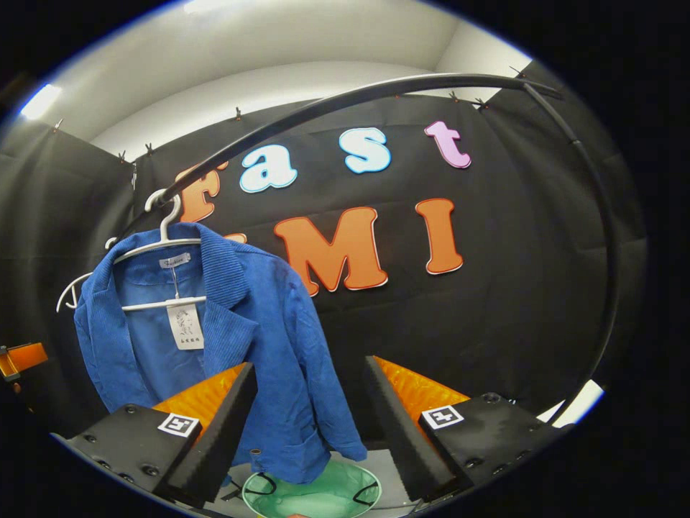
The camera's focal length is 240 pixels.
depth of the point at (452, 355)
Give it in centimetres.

82.8 centimetres

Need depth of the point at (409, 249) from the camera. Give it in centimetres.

82.3 centimetres

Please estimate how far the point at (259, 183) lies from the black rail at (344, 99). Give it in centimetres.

77.1 centimetres

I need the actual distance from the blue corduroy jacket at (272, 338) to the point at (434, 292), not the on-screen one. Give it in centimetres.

69.9 centimetres

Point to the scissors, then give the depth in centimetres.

scissors not visible

